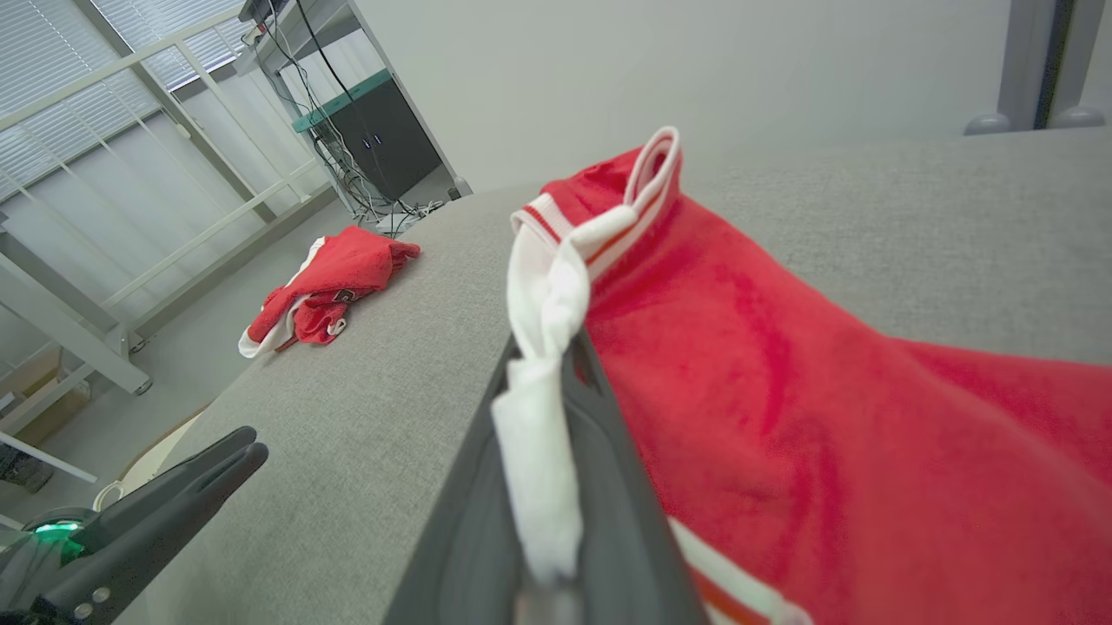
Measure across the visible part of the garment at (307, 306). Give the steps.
Actual size ≈ 15.7 cm
Edge pixels: (261, 353), (379, 235)
Size in the image = √((379 - 261)² + (353 - 235)²) = 167 px
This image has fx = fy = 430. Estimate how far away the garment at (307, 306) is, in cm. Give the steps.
Distance from the camera = focal length × actual size / size in the image = 430 × 15.7 / 167 = 40.4 cm
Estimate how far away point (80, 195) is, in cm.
195.1
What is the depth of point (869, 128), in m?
0.506
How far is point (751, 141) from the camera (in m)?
0.600
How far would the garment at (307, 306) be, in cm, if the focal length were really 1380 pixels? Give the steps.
Distance from the camera = focal length × actual size / size in the image = 1380 × 15.7 / 167 = 129.7 cm
